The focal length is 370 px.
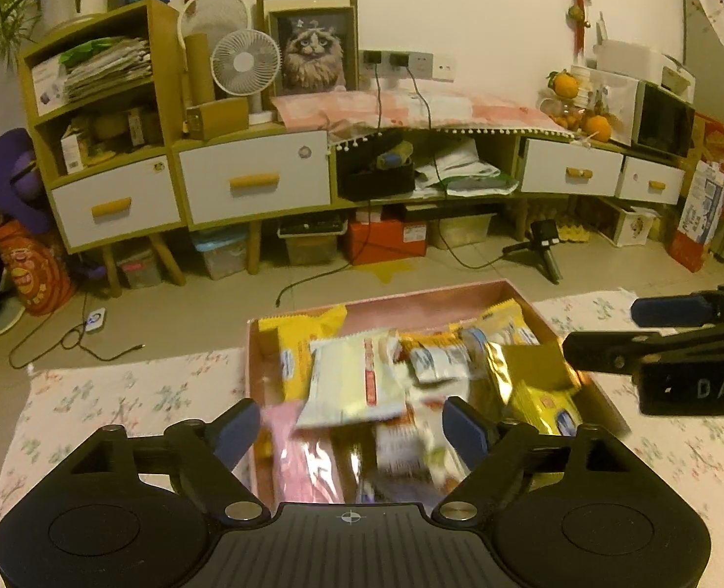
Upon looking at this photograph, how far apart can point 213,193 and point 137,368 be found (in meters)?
0.636

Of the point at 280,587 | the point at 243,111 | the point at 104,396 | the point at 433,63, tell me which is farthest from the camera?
the point at 433,63

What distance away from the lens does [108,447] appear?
7.2 cm

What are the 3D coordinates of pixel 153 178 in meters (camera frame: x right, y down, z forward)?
(-0.510, -0.293, 0.770)

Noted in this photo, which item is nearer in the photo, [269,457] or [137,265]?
[269,457]

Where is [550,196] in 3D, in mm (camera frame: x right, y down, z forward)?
(604, -319, 1037)

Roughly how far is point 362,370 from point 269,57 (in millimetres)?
883

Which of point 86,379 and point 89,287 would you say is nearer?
point 86,379

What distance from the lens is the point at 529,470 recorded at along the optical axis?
0.080 metres

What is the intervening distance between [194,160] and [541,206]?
3.626 feet

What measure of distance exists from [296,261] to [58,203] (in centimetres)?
72.3

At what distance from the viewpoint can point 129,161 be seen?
28.83 inches

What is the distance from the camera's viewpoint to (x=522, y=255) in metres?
1.110

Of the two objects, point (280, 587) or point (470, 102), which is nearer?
point (280, 587)

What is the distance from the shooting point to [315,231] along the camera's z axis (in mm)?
975

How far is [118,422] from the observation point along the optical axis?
257mm

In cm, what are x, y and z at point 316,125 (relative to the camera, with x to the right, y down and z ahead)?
(-10.5, -40.3, 80.4)

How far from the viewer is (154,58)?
0.605 meters

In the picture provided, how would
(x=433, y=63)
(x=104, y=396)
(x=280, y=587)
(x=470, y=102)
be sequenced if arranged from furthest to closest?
(x=433, y=63) > (x=470, y=102) > (x=104, y=396) > (x=280, y=587)

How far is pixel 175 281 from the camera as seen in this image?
98.5 centimetres

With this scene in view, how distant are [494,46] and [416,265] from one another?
0.835 metres

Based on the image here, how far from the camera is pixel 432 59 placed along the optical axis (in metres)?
1.004

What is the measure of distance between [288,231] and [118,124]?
0.600 metres
